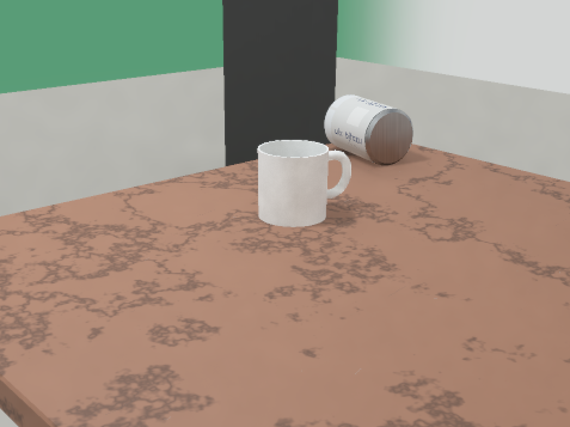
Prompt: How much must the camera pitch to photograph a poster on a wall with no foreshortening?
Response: 19 degrees

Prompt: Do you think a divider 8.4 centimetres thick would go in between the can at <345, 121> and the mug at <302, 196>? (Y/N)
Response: Y

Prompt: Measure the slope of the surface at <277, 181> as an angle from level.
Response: 89 degrees

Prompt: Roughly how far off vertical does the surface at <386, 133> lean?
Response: 0 degrees

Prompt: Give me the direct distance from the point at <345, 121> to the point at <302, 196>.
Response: 27.0 centimetres

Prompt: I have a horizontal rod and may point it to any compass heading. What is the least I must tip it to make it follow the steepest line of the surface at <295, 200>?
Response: 89 degrees

